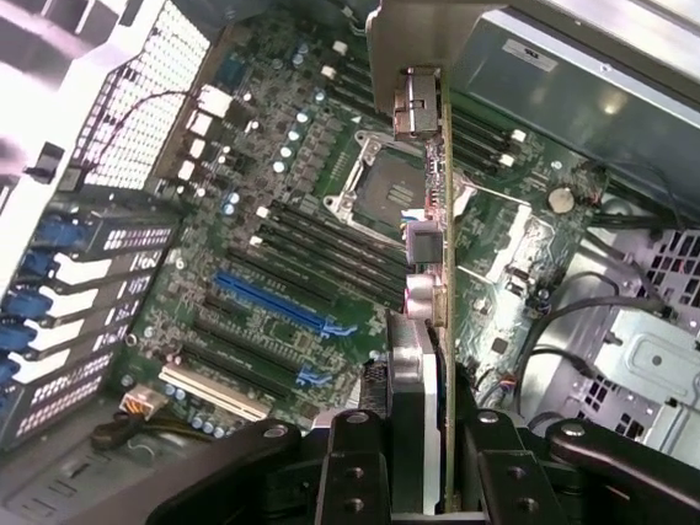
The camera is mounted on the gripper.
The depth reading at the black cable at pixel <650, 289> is 36.6 cm.
